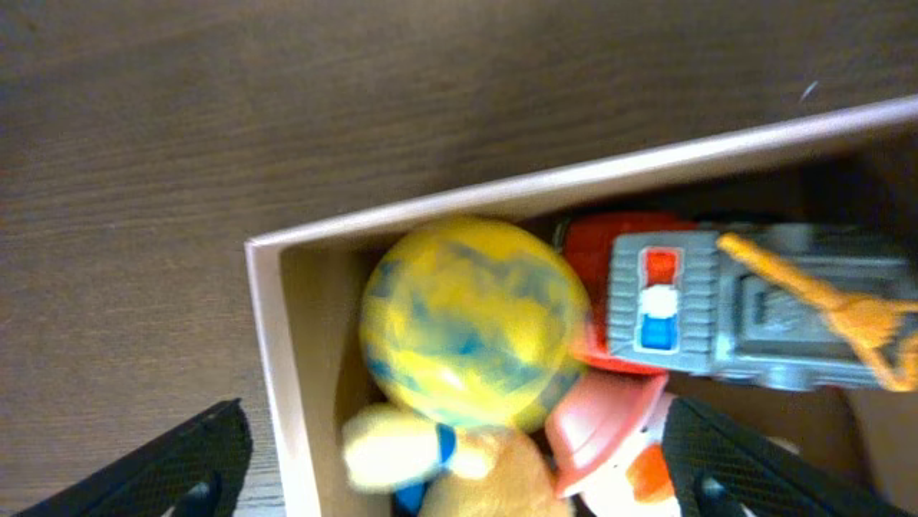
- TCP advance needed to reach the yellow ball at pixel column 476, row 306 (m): 0.046
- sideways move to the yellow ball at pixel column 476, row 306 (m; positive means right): 0.006
